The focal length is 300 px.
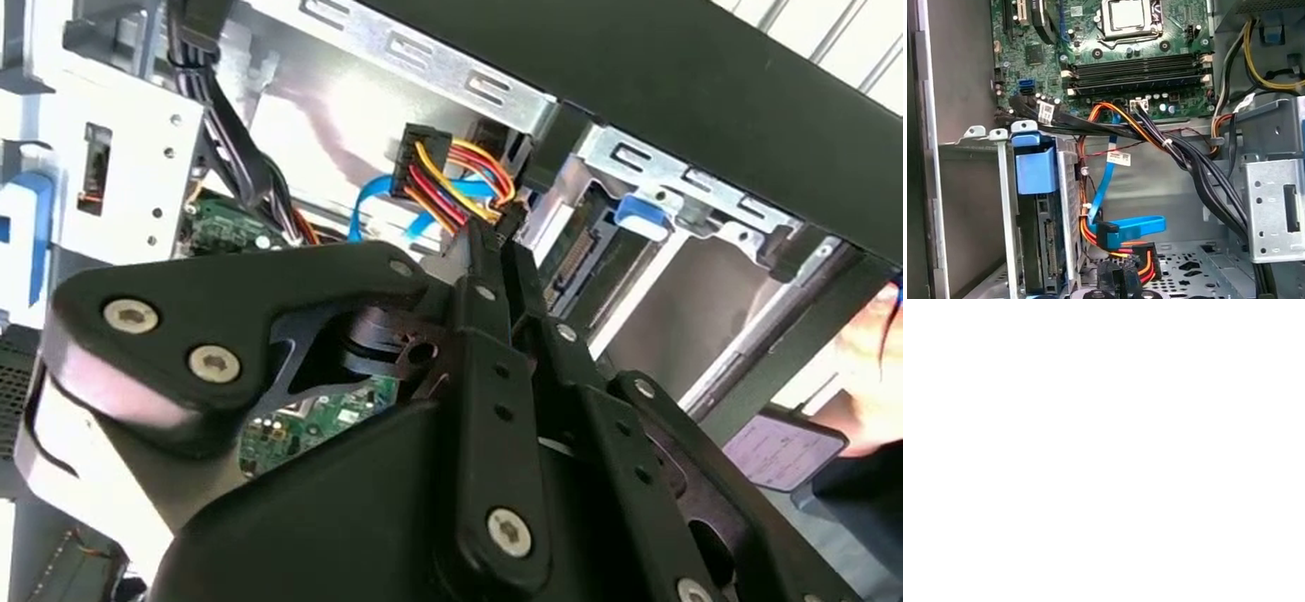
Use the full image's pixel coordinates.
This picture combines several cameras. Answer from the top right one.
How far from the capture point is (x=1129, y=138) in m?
0.294

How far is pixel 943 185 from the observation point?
0.743 ft

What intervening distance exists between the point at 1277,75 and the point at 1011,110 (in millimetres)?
295

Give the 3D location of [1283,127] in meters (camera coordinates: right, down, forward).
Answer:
(0.117, -0.014, 0.196)

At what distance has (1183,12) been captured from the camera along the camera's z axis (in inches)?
12.97

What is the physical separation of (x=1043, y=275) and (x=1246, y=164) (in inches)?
5.79

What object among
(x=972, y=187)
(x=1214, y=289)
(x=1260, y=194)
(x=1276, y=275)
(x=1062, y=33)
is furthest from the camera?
(x=1062, y=33)

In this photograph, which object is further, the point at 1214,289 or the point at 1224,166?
the point at 1224,166

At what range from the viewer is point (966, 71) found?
27.9 cm

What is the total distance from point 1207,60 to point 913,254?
0.303 m

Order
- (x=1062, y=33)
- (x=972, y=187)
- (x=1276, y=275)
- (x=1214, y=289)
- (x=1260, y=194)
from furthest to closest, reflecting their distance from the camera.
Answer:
(x=1062, y=33) → (x=972, y=187) → (x=1214, y=289) → (x=1276, y=275) → (x=1260, y=194)

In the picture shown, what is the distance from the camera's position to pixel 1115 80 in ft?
1.055

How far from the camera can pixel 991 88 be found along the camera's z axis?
327 mm

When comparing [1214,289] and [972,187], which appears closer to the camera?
[1214,289]

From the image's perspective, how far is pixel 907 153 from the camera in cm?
17.8

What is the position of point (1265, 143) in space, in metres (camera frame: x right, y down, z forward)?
(0.119, -0.005, 0.222)

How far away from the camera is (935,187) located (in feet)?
0.602

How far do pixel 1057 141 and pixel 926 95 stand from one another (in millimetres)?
88

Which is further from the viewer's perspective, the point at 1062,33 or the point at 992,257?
the point at 1062,33

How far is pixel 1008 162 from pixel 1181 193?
0.212m

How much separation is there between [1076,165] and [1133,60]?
0.445 feet

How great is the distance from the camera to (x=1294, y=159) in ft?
0.580

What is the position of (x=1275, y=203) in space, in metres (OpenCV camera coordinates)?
(0.101, 0.032, 0.176)
